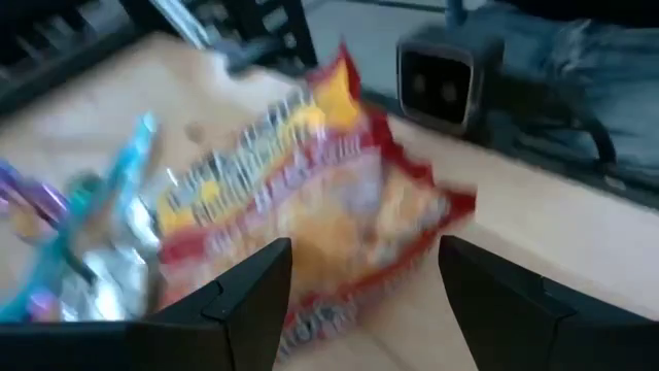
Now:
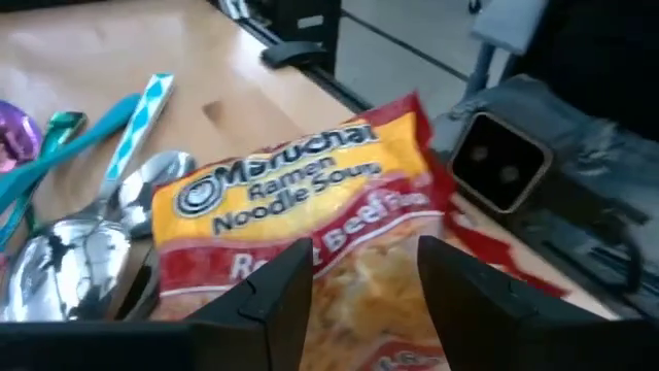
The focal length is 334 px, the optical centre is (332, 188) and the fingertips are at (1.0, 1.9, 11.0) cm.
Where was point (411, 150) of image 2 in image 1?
[346, 101]
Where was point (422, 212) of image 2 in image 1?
[360, 151]
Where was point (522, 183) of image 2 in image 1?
[464, 96]
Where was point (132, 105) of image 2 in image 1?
[127, 150]
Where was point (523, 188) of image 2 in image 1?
[466, 99]
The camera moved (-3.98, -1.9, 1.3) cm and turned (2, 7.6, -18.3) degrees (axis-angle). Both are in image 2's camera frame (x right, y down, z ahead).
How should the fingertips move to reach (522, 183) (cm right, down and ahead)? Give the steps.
Same point in image 1: (464, 96)
Lens distortion: small
With the camera's turn undone = (464, 96) rotated by (-2, -7.6, 18.3) degrees = (434, 149)
Shift in x = 434 − 522 = -88 px
Pixels from centre = 434 − 332 = 102 px
Depth = (focal length × move right − pixels from centre × move ahead) / shift = (334 × (-3.98) − 102 × 1.3) / (-88) = (-1329.32 − 132.6) / (-88) = -1461.92 / (-88) = 16.6 cm
Right of the camera = (x − centre x) × depth / focal length = (522 − 332) × 16.6 / 334 = 9.4 cm
Down from the camera = (y − centre y) × depth / focal length = (183 − 188) × 16.6 / 334 = -0.2 cm
Offset = (right, down, depth) − fingertips = (9.4, -0.2, 16.6) − (1.0, 1.9, 11.0) = (8.4, -2.1, 5.6) cm
Is that point where the fingertips would close? no
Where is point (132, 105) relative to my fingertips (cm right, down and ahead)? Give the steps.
Same point in image 1: (127, 150)
Lens distortion: small
With the camera's turn undone = (127, 150) rotated by (-2, -7.6, 18.3) degrees = (86, 83)
Shift in x = 86 − 132 = -46 px
Pixels from centre = 86 − 332 = -246 px
Depth = (focal length × move right − pixels from centre × move ahead) / shift = (334 × (-3.98) − (-246) × 1.3) / (-46) = (-1329.32 − (-319.8)) / (-46) = -1009.52 / (-46) = 21.9 cm
Right of the camera = (x − centre x) × depth / focal length = (132 − 332) × 21.9 / 334 = -13.1 cm
Down from the camera = (y − centre y) × depth / focal length = (105 − 188) × 21.9 / 334 = -5.4 cm
Offset = (right, down, depth) − fingertips = (-13.1, -5.4, 21.9) − (1.0, 1.9, 11.0) = (-14.1, -7.3, 10.9) cm
Is that point where the fingertips would close? no
